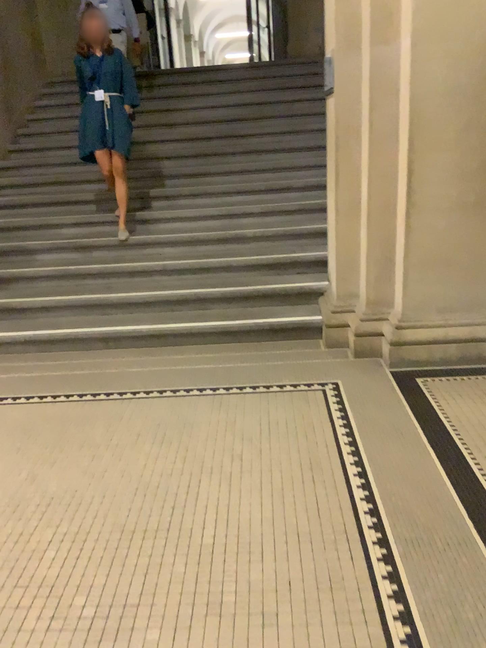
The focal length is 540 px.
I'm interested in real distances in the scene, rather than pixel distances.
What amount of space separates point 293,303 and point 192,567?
2.36 metres

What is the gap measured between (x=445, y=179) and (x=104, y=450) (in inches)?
90.6

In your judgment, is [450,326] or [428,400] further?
[450,326]

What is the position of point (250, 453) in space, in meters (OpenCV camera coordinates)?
(0.04, 0.63, 2.52)

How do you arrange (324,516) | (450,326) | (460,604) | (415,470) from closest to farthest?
(460,604)
(324,516)
(415,470)
(450,326)

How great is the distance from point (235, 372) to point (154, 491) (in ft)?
3.92

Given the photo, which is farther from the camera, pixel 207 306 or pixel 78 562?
pixel 207 306

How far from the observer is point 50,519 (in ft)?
7.07

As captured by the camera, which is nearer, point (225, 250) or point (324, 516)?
point (324, 516)

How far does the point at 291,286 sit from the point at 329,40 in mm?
1664

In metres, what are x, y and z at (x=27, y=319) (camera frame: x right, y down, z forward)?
(-1.62, 0.02, 4.10)

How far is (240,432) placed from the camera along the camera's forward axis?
2697 mm

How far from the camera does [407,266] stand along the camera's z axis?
3.17 metres

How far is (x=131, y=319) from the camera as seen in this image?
4.01 m

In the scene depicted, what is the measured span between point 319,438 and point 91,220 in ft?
10.4

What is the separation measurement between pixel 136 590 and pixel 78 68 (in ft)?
12.7

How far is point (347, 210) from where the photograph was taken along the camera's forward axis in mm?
3447

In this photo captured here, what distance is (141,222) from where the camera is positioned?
482 cm

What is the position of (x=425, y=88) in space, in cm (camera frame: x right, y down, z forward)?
(96, -120, 285)

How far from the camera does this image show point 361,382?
122 inches

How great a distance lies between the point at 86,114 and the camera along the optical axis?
429 centimetres

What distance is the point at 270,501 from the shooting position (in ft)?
7.17

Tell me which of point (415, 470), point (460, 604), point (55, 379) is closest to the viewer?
point (460, 604)
